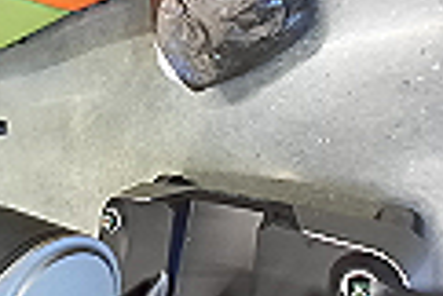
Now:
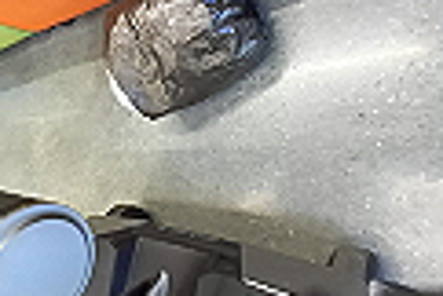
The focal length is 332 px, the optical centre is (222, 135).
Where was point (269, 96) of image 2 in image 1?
[312, 67]
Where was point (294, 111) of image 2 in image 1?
[338, 80]
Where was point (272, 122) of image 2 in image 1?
[315, 92]
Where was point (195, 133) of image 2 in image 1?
[236, 104]
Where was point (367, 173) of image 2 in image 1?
[411, 138]
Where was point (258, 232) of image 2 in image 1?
[300, 195]
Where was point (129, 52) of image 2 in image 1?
[177, 27]
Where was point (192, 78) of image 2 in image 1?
[240, 49]
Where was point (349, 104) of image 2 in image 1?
[394, 72]
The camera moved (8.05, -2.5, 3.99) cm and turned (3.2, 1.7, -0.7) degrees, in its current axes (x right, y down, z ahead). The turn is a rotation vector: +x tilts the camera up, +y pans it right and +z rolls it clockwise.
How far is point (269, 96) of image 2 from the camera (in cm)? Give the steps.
In image 1: (312, 67)
Lens distortion: small
With the camera's turn undone = (312, 67) rotated by (-3.2, -1.7, 0.7) degrees = (301, 88)
Parallax in x = 301 − 269 = 32 px
Pixels from centre = 301 − 222 = 79 px
Depth = (focal length × move right − pixels from centre × move ahead) / parallax = (332 × 8.05 − 79 × 3.99) / 32 = (2672.6 − 315.21) / 32 = 2357.39 / 32 = 73.7 cm
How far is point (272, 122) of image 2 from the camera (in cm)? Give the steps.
In image 1: (315, 92)
Lens distortion: small
With the camera's turn undone = (315, 92) rotated by (-3.2, -1.7, 0.7) degrees = (304, 112)
Parallax in x = 304 − 272 = 32 px
Pixels from centre = 304 − 222 = 82 px
Depth = (focal length × move right − pixels from centre × move ahead) / parallax = (332 × 8.05 − 82 × 3.99) / 32 = (2672.6 − 327.18) / 32 = 2345.42 / 32 = 73.3 cm
